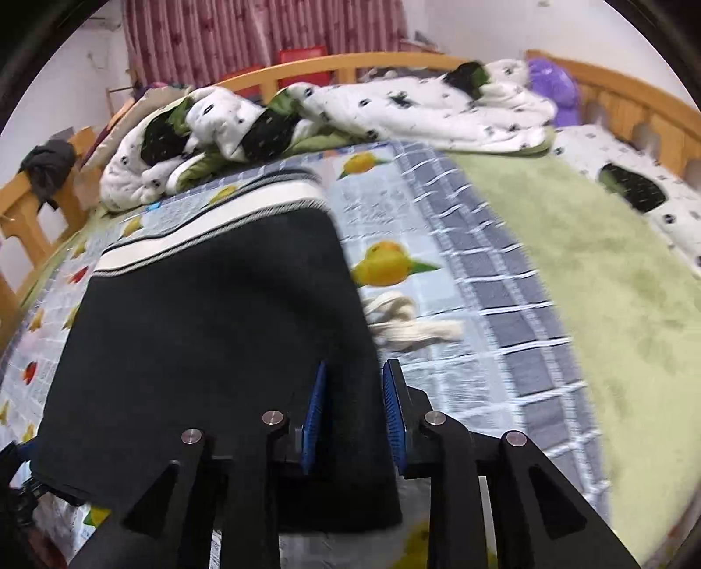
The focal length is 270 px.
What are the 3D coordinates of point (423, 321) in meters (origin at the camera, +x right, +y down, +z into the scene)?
(0.048, 0.016, 0.184)

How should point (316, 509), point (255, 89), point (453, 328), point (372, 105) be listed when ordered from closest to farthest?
point (316, 509)
point (453, 328)
point (372, 105)
point (255, 89)

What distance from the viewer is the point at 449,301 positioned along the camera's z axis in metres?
0.197

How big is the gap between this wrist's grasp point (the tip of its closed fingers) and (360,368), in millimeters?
2

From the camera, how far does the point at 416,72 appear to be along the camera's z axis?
131.9 cm

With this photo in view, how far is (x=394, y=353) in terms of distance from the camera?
0.567 ft

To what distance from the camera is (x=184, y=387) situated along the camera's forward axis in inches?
4.95

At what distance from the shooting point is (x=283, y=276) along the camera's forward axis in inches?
6.08

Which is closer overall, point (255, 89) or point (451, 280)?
point (451, 280)

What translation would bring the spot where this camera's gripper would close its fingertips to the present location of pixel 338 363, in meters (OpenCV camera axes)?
(-0.010, -0.004, 0.001)

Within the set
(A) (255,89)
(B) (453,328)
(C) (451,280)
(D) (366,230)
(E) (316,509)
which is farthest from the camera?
(A) (255,89)

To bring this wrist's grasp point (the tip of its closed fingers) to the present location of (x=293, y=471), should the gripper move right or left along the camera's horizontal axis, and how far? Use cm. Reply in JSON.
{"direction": "left", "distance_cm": 1.8}

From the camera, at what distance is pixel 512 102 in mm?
525

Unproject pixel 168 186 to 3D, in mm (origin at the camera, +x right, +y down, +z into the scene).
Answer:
(-427, -255, 467)

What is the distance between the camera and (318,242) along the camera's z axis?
0.169 metres

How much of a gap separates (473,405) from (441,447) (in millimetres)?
88

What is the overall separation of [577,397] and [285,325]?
193mm

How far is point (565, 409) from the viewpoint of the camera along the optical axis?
121mm

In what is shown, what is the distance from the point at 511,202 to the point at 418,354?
283 millimetres

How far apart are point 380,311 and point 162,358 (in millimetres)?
148

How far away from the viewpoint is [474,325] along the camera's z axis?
0.582 ft

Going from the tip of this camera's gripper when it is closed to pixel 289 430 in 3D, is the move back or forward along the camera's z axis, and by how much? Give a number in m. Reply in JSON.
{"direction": "back", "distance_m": 0.056}

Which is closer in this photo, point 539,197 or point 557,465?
point 557,465

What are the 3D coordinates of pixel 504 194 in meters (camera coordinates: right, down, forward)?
(0.216, -0.150, 0.329)

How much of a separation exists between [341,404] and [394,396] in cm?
3.3

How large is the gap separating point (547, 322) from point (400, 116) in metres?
0.501

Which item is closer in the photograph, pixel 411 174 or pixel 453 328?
pixel 453 328
